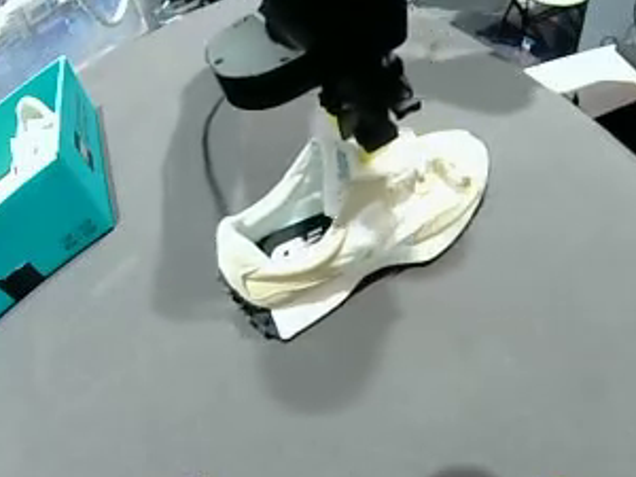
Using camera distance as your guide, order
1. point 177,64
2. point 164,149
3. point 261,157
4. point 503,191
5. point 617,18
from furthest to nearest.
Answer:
point 617,18, point 177,64, point 164,149, point 261,157, point 503,191

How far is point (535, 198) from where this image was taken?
447mm

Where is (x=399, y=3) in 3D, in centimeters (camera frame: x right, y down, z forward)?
(3.9, -13.8, 23.1)

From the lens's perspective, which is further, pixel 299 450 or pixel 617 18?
pixel 617 18

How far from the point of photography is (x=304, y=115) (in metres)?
0.60

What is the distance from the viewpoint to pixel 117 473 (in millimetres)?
359

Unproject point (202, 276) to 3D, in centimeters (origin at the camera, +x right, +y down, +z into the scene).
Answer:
(-12.4, 3.7, 47.1)

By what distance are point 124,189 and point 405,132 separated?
404 millimetres

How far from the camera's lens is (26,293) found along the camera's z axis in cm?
52.7

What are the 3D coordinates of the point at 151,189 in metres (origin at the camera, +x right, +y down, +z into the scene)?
(-0.226, -0.073, 0.580)

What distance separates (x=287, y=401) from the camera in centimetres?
37.0

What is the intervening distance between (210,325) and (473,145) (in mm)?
316

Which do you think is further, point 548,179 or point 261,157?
point 261,157

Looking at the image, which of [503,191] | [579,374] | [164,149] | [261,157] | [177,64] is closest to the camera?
[579,374]

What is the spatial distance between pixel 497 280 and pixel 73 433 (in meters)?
0.46

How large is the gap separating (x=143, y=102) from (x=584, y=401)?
78.6 centimetres

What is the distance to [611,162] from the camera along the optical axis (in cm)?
46.2

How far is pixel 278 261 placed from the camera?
1.175ft

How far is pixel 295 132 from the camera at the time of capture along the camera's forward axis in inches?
22.89

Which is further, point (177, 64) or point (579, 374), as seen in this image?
point (177, 64)

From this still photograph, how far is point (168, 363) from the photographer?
1.370ft

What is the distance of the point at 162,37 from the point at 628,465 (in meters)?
1.11

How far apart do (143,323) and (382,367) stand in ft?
0.85
